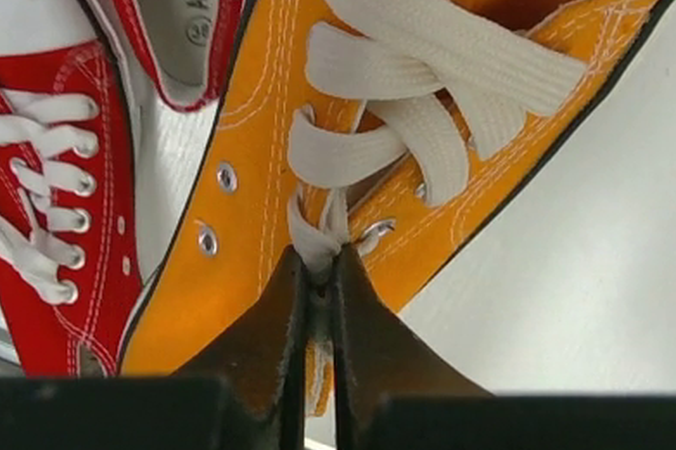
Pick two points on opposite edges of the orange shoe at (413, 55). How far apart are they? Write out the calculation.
Actual span ≈ 7.1 cm
Edges: (247, 2), (588, 111)
Span in pixels = √((588 − 247)² + (111 − 2)²) = 358 px
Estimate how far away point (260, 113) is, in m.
0.14
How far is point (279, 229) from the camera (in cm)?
14.4
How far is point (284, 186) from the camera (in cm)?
13.8
